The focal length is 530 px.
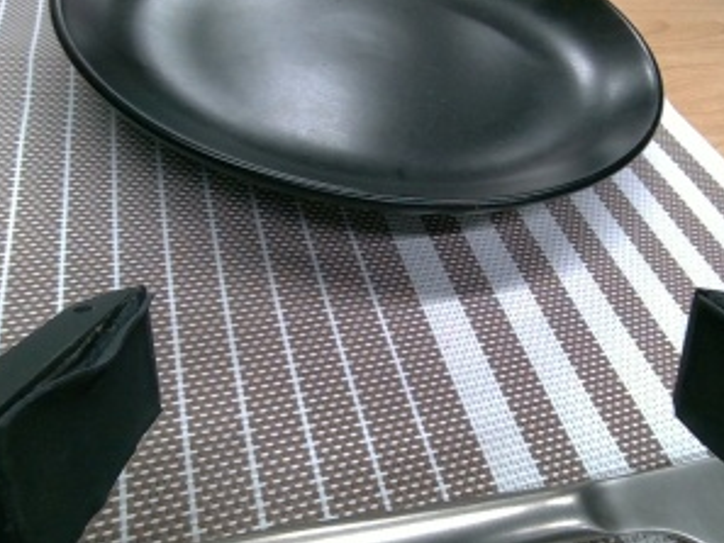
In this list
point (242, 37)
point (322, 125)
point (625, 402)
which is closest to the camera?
point (625, 402)

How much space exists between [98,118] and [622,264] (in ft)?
0.570

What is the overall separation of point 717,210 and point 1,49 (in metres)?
0.262

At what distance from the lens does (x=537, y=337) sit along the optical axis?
0.143 metres

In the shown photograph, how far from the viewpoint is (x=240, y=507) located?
106mm

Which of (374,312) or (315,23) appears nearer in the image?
(374,312)

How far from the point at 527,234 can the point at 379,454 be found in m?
0.087

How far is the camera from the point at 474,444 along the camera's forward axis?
121 millimetres

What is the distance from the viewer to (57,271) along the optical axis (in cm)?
13.4

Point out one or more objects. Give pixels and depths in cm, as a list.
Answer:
- striped placemat (218, 286): 13.8 cm
- steel knife (486, 524): 10.8 cm

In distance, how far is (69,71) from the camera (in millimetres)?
183

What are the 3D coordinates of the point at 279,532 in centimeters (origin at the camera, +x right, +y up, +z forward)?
(-1.6, -5.1, 10.3)

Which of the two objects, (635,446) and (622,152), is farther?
(622,152)

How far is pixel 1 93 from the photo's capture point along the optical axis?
0.171m

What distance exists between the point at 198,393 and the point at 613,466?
9.8 centimetres

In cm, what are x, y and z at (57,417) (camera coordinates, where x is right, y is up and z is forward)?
(-3.5, -1.7, 6.1)

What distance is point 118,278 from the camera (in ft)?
0.442

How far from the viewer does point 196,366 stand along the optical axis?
0.123m
